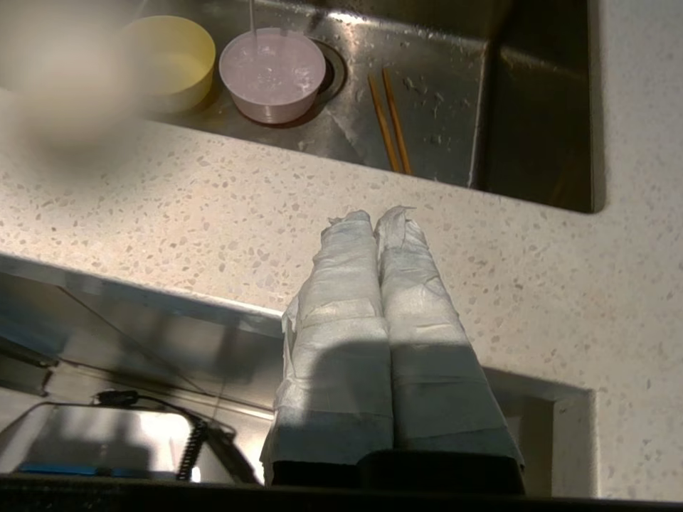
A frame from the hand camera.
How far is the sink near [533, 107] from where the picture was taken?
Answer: Around 425 millimeters.
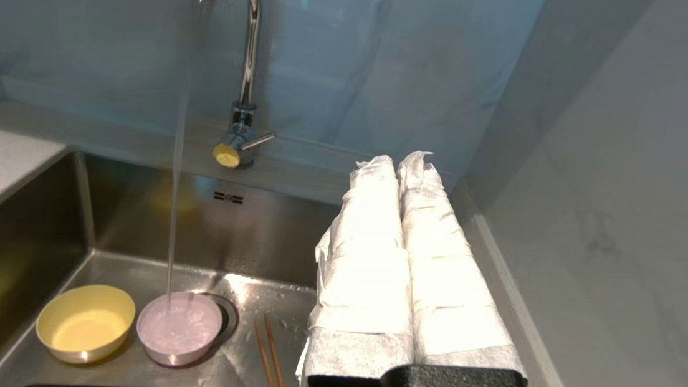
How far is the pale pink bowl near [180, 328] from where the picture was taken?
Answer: Around 623 millimeters.
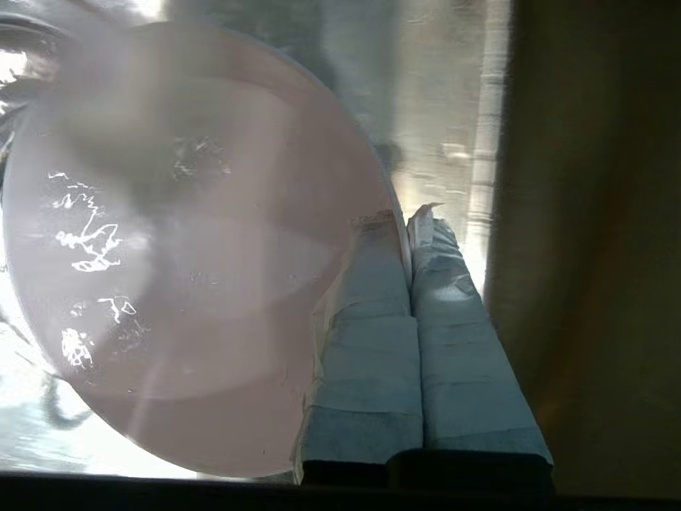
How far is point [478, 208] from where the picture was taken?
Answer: Around 270 millimeters.
